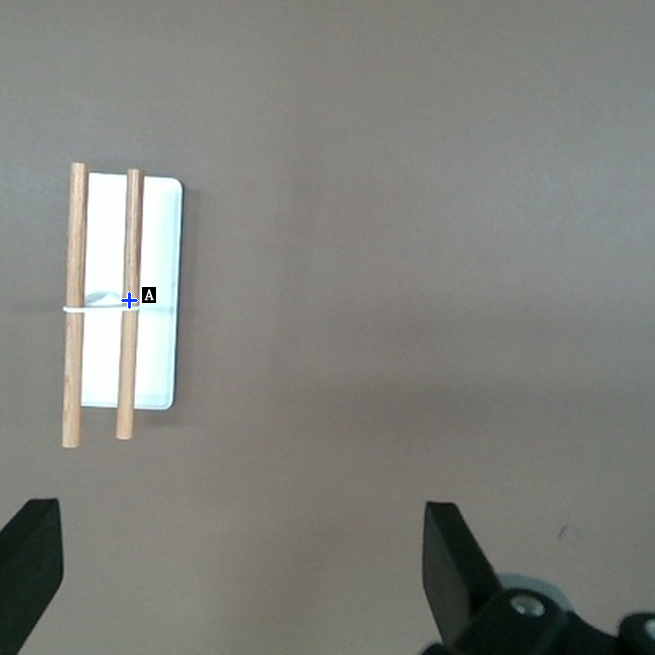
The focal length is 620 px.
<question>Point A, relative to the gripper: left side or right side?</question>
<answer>Left</answer>
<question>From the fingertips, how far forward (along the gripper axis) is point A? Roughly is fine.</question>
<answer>About 386mm</answer>
